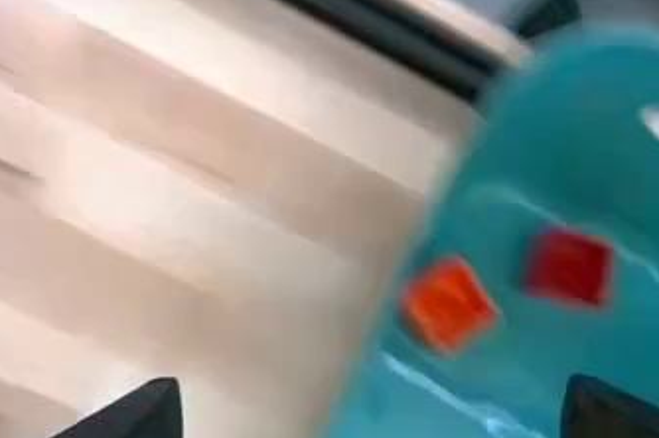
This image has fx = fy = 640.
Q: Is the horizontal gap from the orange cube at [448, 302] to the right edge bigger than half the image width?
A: No.
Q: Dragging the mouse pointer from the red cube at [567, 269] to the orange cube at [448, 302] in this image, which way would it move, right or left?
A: Left.
